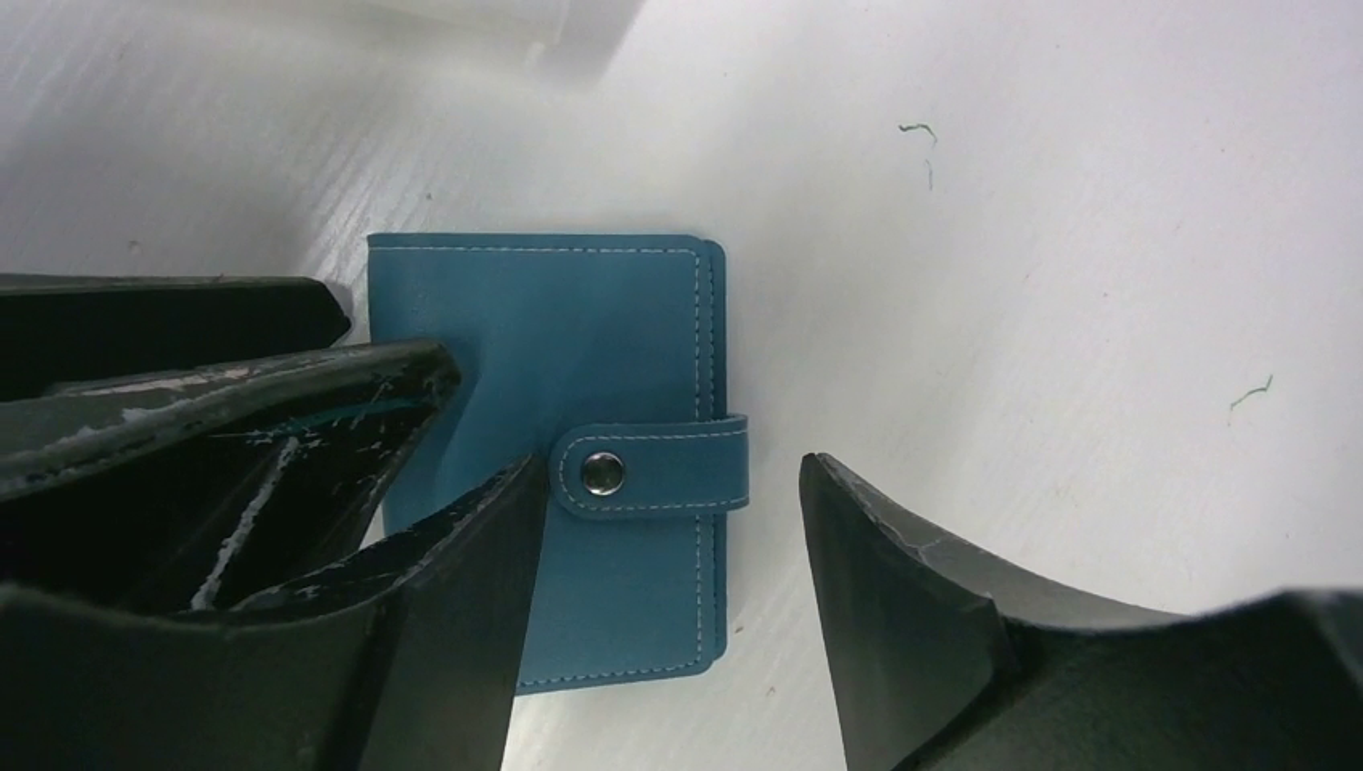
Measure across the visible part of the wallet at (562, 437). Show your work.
Real span ≈ 10.5 cm
Edge pixels: (548, 235), (581, 686)
Span in pixels = sqrt((581 - 548)^2 + (686 - 235)^2) = 452 px
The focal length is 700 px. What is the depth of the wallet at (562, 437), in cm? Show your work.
Distance from the camera = focal length * real span / span in pixels = 700 * 10.5 / 452 = 16.3 cm
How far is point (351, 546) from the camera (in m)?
0.123
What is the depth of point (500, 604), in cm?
11.2
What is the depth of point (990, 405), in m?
0.191
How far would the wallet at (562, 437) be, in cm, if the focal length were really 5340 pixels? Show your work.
Distance from the camera = focal length * real span / span in pixels = 5340 * 10.5 / 452 = 124.0 cm
